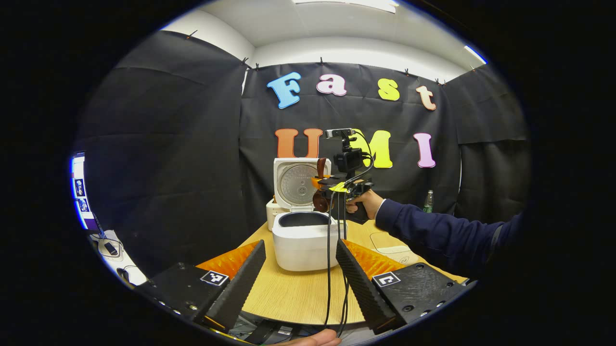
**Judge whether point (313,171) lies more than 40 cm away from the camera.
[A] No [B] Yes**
B

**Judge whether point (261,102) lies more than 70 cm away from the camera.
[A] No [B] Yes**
B

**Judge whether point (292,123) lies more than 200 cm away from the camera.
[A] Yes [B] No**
B

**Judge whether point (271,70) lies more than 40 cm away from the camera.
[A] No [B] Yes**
B

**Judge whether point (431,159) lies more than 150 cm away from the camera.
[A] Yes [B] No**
B

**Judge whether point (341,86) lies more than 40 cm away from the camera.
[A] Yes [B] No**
A

